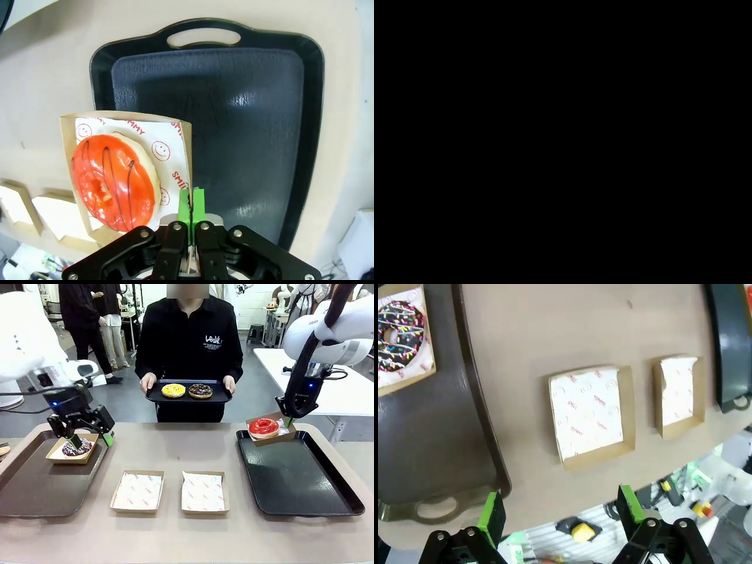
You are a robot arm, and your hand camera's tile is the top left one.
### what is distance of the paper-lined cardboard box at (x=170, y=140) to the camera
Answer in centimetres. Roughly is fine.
15cm

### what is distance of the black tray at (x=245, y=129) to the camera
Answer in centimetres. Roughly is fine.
27cm

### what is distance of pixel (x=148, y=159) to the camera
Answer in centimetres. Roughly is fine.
15cm

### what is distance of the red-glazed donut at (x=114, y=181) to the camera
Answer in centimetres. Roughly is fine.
14cm

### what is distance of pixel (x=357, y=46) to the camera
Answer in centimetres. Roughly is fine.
20cm

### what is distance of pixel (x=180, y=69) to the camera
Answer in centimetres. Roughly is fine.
25cm

